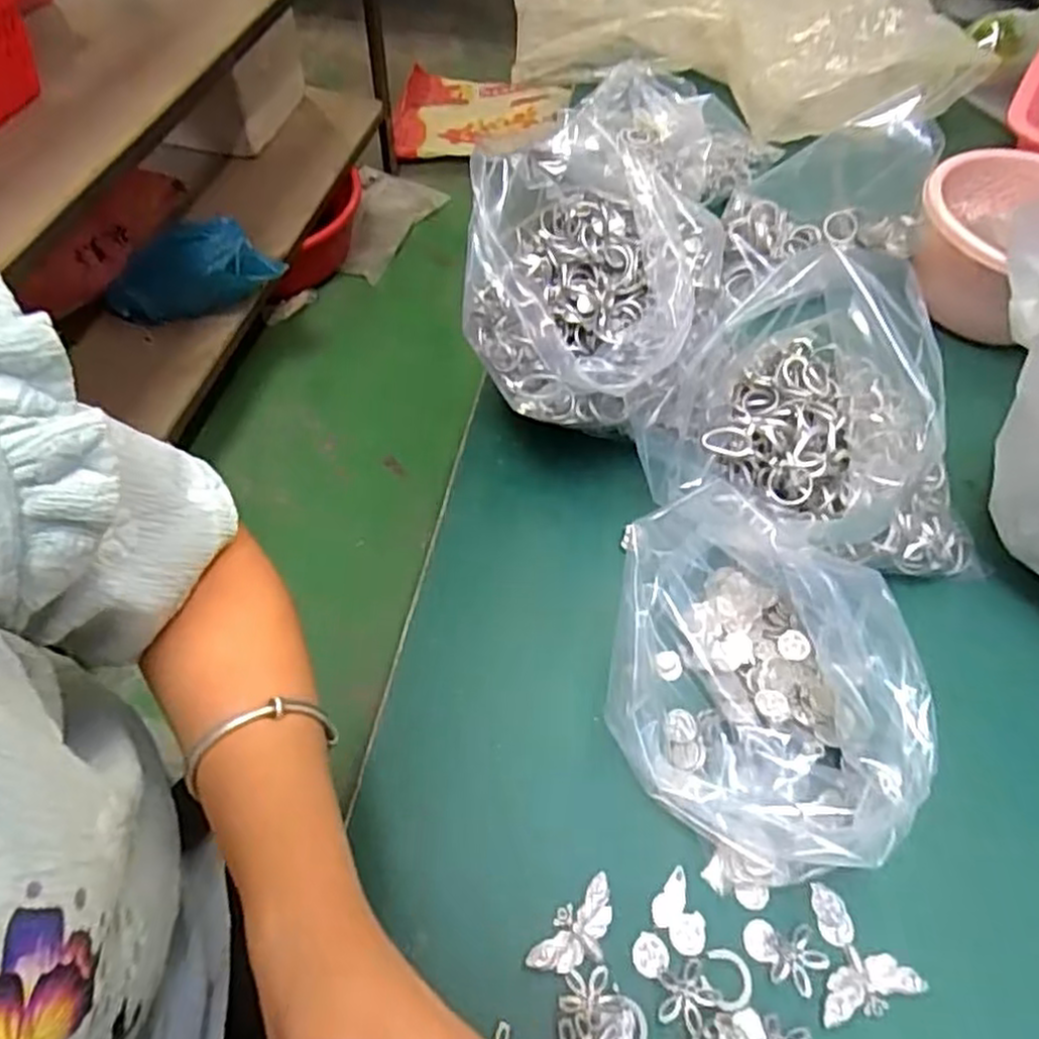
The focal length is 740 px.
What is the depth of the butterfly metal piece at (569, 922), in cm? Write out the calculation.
Edges: (605, 874), (538, 971)
Actual span ≈ 5.1 cm
Apparent span = √((605 - 538)² + (971 - 874)²) = 118 px
Distance = focal length × actual span / apparent span = 740 × 5.1 / 118 = 32.0 cm
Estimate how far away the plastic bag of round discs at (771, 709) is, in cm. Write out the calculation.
Edges: (736, 491), (736, 884)
Actual span ≈ 18.5 cm
Apparent span = 884 - 491 = 393 px
Distance = focal length × actual span / apparent span = 740 × 18.5 / 393 = 34.8 cm
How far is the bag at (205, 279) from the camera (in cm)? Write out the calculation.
Edges: (117, 316), (241, 227)
Actual span ≈ 25.2 cm
Apparent span = √((241 - 117)² + (316 - 227)²) = 153 px
Distance = focal length × actual span / apparent span = 740 × 25.2 / 153 = 121.9 cm
